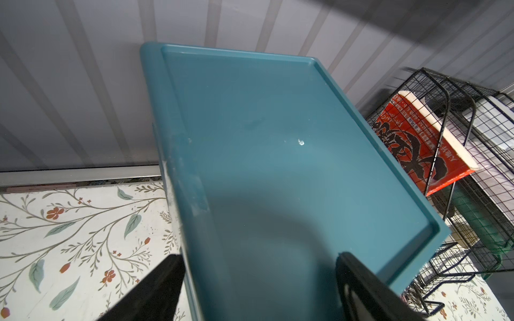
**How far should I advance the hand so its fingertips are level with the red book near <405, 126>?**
Looks like 22.4cm.

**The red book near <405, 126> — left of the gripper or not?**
No

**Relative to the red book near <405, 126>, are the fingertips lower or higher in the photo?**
In the photo, the fingertips appear lower than the red book near <405, 126>.

